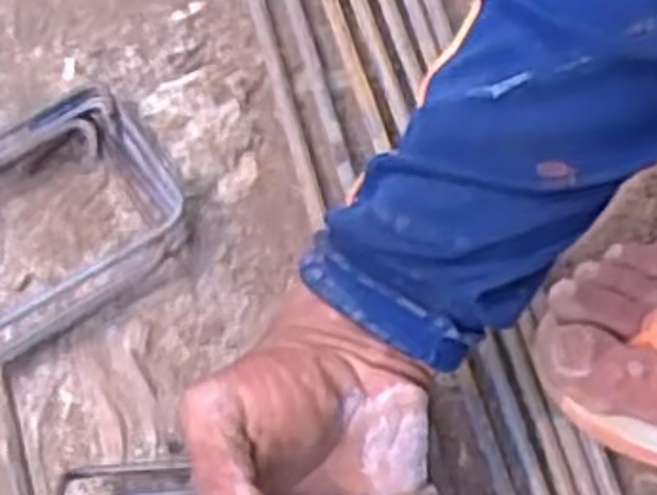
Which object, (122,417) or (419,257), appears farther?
(122,417)

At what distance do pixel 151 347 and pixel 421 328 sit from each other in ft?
0.54

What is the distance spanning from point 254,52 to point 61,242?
0.453 feet

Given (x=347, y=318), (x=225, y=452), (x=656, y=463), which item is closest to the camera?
(x=225, y=452)

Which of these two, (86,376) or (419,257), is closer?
(419,257)

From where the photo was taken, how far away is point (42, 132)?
0.53 meters

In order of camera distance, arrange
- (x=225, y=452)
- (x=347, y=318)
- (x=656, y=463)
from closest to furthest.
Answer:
(x=225, y=452) < (x=347, y=318) < (x=656, y=463)

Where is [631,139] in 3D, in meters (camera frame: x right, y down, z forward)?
(0.100, -0.035, 0.379)

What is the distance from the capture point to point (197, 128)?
0.54 metres

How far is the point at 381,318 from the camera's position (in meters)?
0.40

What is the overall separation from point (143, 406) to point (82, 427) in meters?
0.03

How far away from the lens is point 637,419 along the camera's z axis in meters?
0.49

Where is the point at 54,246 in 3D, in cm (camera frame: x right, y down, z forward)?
(-13.3, -0.1, 53.8)

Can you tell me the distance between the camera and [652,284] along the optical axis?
50.4cm

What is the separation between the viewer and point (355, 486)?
40.0cm

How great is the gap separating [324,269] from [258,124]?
0.17 m

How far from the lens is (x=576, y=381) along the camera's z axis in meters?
0.47

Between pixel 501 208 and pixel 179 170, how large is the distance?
203mm

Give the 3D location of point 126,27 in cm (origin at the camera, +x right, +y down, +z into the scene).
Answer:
(-10.5, -11.4, 58.0)

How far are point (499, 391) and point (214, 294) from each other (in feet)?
0.46

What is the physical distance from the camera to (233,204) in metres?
0.54

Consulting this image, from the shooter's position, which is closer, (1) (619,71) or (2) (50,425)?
(1) (619,71)

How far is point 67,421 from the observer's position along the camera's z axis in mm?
494
